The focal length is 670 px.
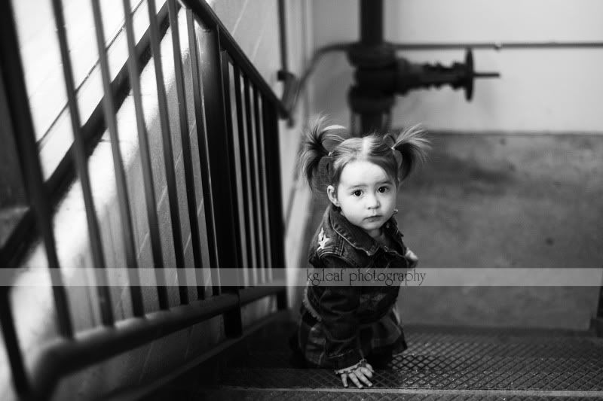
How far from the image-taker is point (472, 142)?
13.8 ft

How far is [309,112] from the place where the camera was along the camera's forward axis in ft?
13.4

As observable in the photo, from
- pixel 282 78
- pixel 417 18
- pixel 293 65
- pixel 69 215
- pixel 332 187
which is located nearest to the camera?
pixel 69 215

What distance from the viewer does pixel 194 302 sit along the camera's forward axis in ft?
4.73

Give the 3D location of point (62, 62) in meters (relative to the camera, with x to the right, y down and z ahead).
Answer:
(-0.34, -0.20, 0.95)

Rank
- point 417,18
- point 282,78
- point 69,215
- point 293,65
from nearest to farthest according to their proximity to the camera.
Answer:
point 69,215 → point 282,78 → point 293,65 → point 417,18

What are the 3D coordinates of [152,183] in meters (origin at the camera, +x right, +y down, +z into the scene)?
(-0.27, -0.03, 1.22)

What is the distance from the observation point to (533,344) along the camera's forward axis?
6.65ft

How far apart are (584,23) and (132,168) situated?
3.38 m

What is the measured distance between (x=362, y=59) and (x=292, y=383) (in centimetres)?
246

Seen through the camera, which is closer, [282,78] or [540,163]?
[282,78]

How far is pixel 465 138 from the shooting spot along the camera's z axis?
14.0 feet

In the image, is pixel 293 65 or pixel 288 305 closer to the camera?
pixel 288 305

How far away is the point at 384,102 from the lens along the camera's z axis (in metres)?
3.79

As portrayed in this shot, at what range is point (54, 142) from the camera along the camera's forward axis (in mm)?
1444

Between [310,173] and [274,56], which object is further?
[274,56]

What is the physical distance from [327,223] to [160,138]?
0.44 meters

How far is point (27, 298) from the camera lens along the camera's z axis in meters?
1.15

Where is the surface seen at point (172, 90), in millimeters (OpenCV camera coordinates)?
(-303, -259, 1586)

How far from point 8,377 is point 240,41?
1.32m

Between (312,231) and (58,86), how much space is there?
2123mm

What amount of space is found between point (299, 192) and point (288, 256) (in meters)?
0.56

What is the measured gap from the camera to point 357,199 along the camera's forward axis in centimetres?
152
